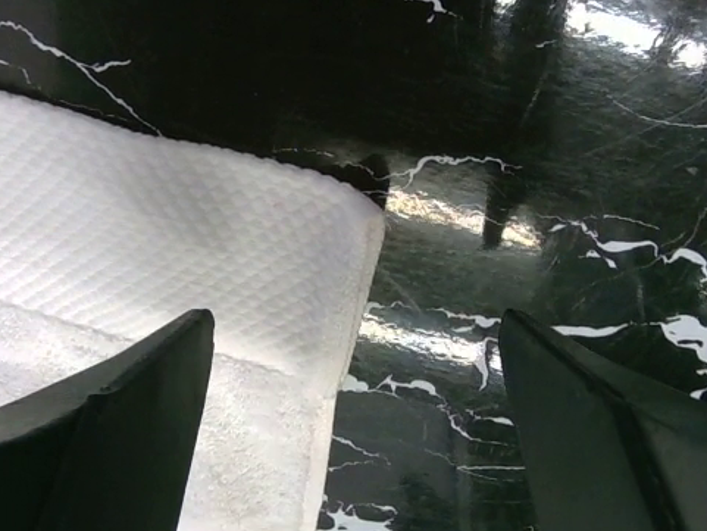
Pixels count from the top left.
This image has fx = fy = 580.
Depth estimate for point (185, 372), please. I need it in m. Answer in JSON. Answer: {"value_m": 0.127}
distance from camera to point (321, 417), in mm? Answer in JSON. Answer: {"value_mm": 212}
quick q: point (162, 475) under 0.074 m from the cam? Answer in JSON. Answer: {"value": false}
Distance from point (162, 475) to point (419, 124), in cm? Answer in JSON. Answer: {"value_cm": 9.8}
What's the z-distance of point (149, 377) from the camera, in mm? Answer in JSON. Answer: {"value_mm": 105}
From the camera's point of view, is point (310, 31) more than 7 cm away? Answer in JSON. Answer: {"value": true}
